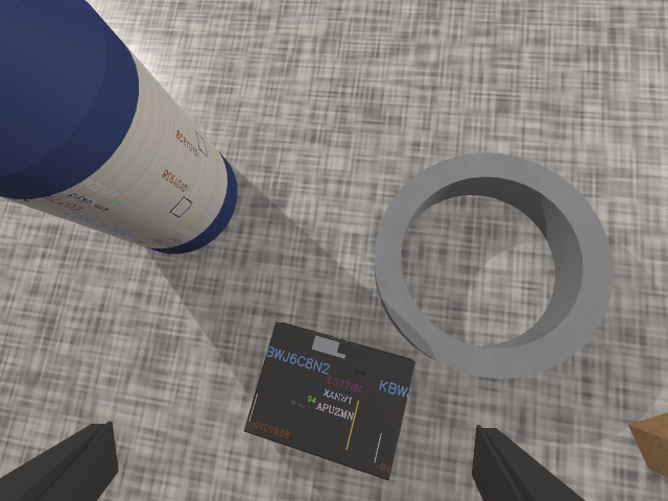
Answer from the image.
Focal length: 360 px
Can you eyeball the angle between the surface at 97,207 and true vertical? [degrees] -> around 0 deg
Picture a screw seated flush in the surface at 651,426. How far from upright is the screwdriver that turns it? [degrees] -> around 90 deg
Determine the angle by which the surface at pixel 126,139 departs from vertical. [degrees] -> around 1 deg
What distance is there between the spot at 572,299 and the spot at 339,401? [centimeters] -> around 10.9 cm
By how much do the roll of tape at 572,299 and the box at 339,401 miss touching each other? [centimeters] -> around 0.5 cm
